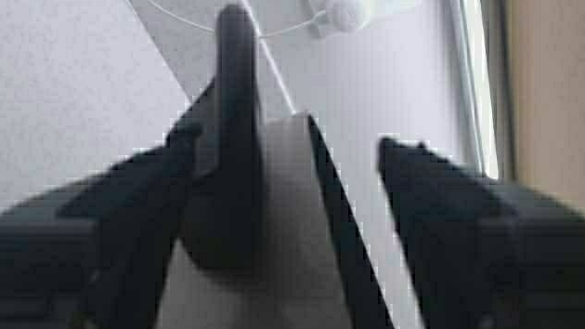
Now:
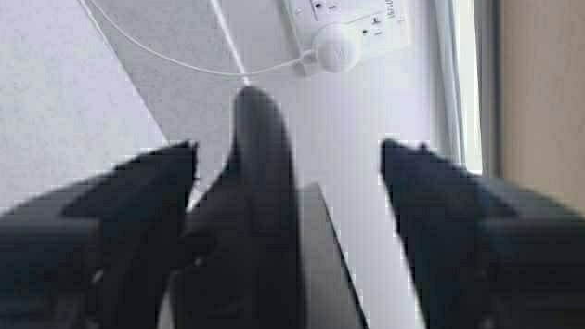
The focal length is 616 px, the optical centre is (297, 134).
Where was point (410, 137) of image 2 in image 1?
[423, 96]
